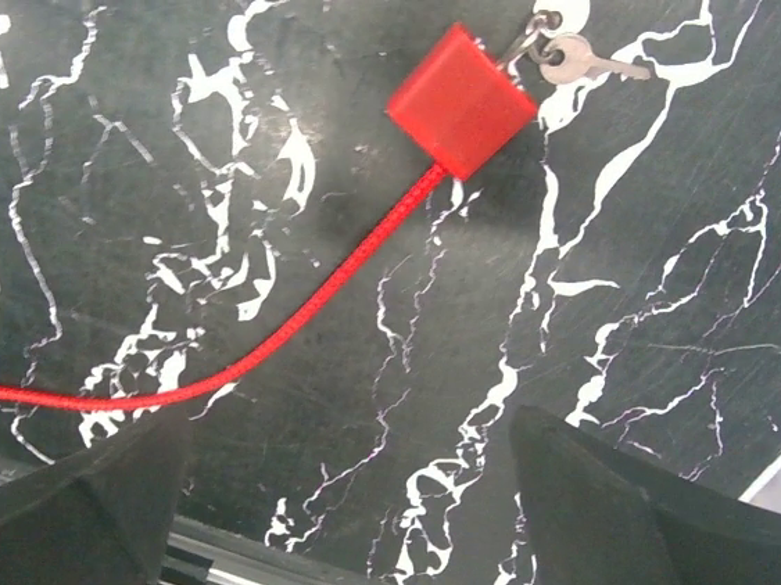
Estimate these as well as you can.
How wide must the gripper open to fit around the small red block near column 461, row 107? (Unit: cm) approx. 3.3 cm
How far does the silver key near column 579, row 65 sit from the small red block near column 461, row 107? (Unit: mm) approx. 39 mm
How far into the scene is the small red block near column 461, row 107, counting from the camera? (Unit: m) approx. 0.172 m
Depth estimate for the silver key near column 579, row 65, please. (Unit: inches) approx. 7.0 in
